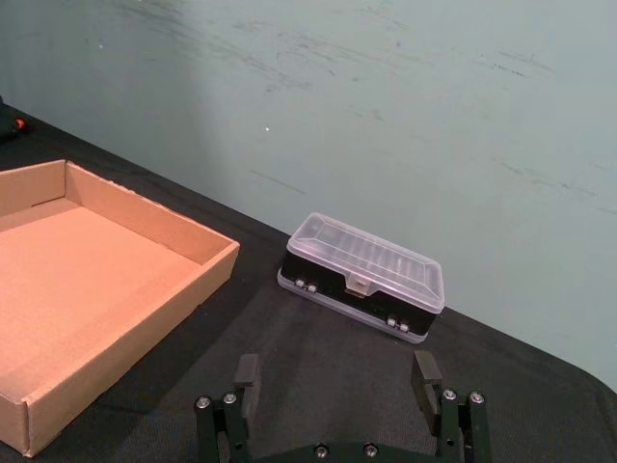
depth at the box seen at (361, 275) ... 14 in.
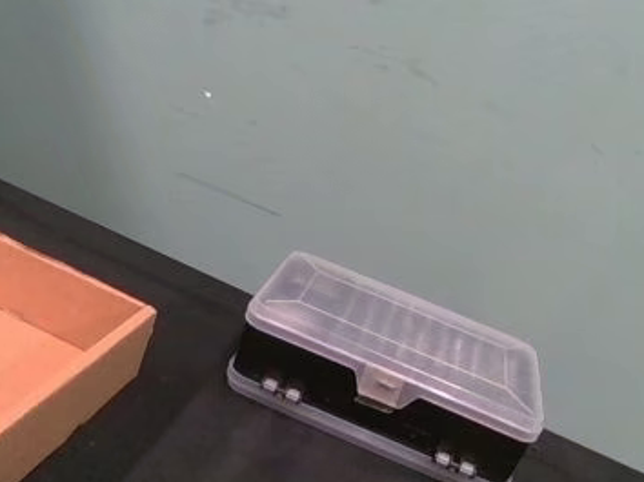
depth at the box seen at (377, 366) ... 14 in.
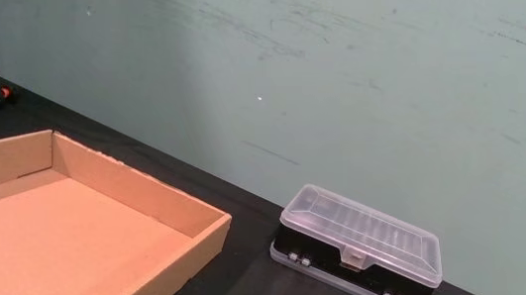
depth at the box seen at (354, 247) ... 14 in.
